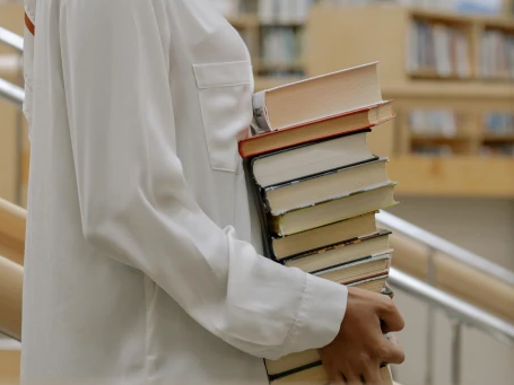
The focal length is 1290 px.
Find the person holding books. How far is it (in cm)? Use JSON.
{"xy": [153, 171], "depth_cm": 119.6}
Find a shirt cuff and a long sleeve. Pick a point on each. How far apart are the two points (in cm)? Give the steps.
Shirt cuff: at (318, 315), depth ~ 127.7 cm
Long sleeve: at (151, 166), depth ~ 119.7 cm
Difference across the image ~ 22.2 cm
Depth difference = 127.7 - 119.7 = 8.0 cm
Distance = sqrt(difference across the image**2 + depth difference**2) = sqrt(22.2**2 + 8.0**2) = 23.6 cm
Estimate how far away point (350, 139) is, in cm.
141.1
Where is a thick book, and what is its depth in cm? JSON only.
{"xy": [318, 129], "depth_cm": 140.4}
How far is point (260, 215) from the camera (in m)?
1.425
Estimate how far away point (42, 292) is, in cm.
130.8
